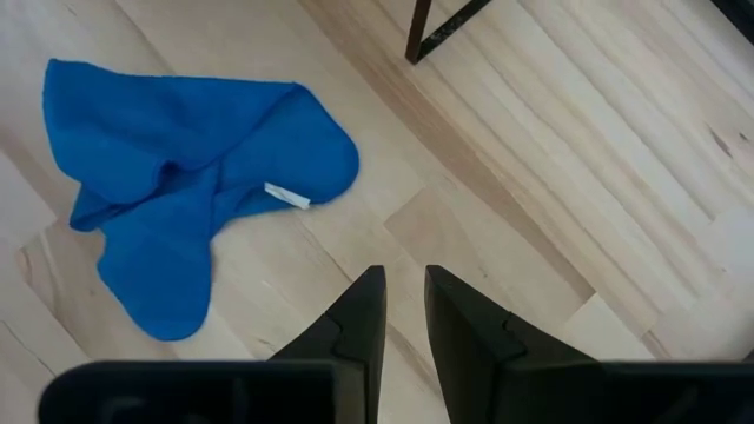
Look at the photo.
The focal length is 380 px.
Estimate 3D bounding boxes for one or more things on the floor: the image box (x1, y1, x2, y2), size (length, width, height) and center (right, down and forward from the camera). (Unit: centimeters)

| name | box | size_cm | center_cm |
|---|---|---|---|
| blue cloth | [42, 60, 358, 340] | [19.9, 18.3, 4.7] | [-13.5, -3.9, 26.9] |

